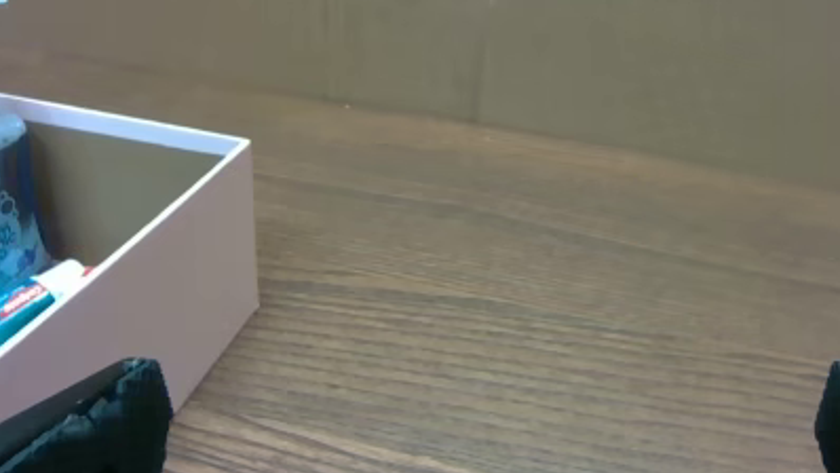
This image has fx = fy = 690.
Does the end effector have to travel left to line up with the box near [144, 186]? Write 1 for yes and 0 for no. 1
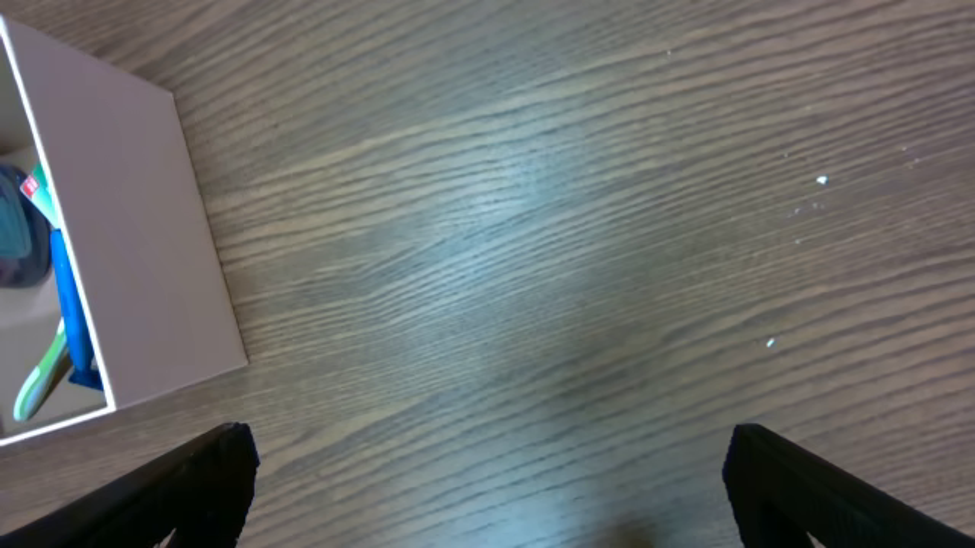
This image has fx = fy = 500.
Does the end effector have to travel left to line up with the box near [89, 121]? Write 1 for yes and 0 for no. 1
